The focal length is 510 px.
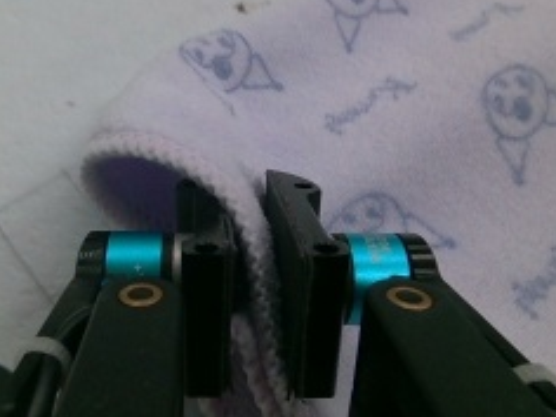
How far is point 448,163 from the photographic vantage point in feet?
0.506

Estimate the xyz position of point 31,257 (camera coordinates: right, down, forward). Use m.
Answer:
(-0.053, 0.011, 0.104)

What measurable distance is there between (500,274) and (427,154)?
0.125 feet

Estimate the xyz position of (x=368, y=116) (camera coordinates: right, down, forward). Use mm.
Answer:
(26, -27, 154)

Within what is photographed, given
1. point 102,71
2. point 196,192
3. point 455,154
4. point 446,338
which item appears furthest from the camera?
point 455,154

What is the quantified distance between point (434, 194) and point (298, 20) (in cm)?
7.0

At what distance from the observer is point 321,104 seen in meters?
0.151

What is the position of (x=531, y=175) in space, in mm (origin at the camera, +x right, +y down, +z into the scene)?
(74, -10, 166)

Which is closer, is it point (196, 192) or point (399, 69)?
point (196, 192)

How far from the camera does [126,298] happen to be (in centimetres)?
6.9

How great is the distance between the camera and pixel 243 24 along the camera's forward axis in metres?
0.153

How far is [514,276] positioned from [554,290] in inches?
0.42

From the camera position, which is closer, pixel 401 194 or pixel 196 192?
pixel 196 192

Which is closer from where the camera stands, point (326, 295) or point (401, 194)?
point (326, 295)

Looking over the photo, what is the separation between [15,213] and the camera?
0.107 meters

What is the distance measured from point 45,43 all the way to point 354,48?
97mm

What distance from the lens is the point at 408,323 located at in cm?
7.0

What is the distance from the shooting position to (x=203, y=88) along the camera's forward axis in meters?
0.133

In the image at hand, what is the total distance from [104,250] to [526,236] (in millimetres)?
114

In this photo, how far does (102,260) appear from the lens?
79 millimetres

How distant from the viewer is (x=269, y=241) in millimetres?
93

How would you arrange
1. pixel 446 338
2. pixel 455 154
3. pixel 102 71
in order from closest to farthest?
pixel 446 338 → pixel 102 71 → pixel 455 154

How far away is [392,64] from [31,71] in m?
0.112
